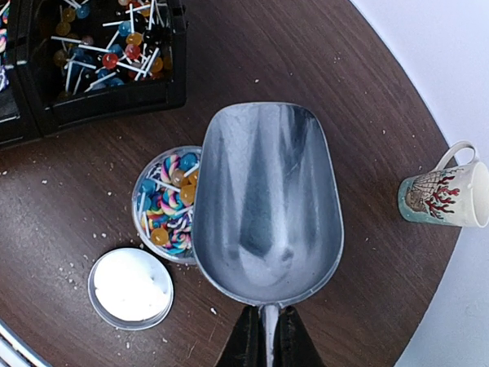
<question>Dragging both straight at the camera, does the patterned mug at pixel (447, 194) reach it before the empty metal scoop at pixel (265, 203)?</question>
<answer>no</answer>
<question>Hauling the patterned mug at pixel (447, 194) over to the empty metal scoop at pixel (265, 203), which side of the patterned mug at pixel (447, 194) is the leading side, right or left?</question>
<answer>left</answer>
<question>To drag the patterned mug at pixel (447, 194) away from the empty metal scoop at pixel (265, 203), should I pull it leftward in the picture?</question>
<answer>no</answer>
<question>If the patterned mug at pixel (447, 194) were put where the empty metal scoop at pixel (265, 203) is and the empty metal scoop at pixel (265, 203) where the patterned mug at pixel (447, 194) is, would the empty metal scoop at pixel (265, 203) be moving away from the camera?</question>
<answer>yes</answer>
